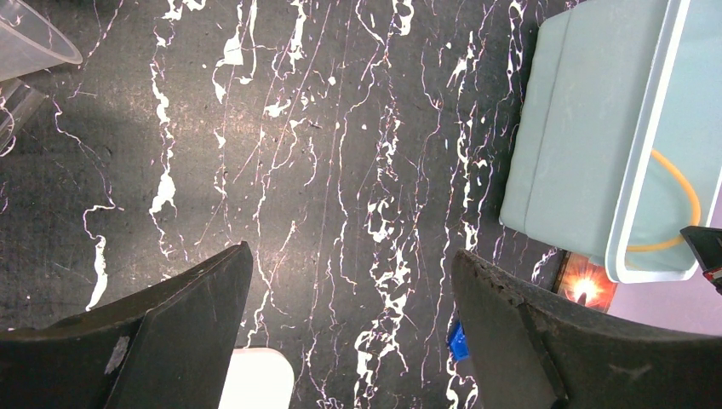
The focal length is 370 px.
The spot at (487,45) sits 39cm from the camera.
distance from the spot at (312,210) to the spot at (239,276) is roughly 18cm
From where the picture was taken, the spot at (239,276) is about 14cm away.
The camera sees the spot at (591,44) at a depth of 35cm.
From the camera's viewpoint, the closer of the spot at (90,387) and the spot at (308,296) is the spot at (90,387).
